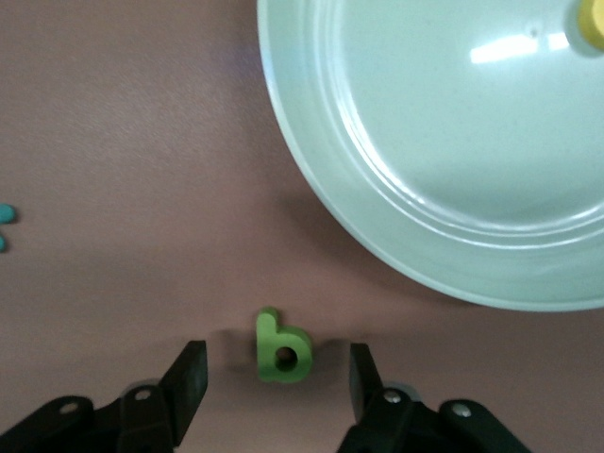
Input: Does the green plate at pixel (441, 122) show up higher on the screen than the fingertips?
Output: Yes.
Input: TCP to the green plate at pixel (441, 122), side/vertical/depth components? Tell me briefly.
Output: I'd say 0.063 m right, 0.102 m up and 0.015 m back.
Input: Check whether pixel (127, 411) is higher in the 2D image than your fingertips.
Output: No.
